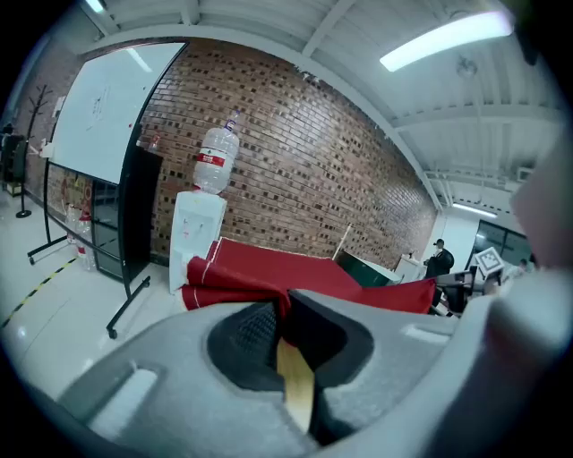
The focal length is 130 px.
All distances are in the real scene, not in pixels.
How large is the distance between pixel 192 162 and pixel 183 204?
50.4 cm

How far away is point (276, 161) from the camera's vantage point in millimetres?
1198

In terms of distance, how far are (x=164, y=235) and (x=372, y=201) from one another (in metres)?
2.52

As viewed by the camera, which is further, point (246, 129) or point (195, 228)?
point (246, 129)

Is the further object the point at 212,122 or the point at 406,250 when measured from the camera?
the point at 406,250

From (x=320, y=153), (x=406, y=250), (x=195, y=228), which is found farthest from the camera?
(x=406, y=250)

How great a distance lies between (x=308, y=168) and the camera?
131.4cm

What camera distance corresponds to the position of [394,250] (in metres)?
2.31

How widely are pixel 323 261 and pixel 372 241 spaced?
1710mm

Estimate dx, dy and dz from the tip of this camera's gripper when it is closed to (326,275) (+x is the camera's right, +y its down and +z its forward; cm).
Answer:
(16.5, 16.7, 44.4)

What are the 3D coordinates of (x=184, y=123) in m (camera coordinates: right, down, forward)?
(-0.884, -0.886, 0.844)

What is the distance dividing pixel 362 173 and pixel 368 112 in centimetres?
90.2

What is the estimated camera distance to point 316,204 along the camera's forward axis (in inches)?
57.14

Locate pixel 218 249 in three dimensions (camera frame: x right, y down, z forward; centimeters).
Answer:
(-26.3, 9.2, 48.4)

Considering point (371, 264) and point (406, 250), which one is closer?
point (371, 264)

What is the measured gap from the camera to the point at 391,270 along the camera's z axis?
250.0 centimetres

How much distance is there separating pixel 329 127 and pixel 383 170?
3.498 feet

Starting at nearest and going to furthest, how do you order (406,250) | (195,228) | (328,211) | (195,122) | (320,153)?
(195,228), (195,122), (320,153), (328,211), (406,250)

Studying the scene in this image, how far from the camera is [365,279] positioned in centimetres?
138.9

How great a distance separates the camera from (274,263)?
528 mm

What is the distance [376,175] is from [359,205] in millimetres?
523

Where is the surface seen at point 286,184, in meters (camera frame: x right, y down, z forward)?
(-0.004, -0.397, 1.288)

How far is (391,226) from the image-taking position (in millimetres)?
2048

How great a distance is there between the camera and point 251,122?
1027 millimetres

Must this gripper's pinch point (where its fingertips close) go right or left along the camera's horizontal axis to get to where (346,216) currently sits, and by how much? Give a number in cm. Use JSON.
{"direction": "right", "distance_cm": 74.7}

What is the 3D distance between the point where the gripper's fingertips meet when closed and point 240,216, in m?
1.21

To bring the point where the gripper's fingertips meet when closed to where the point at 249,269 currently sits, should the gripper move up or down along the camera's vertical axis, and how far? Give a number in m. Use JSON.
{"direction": "down", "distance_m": 0.091}
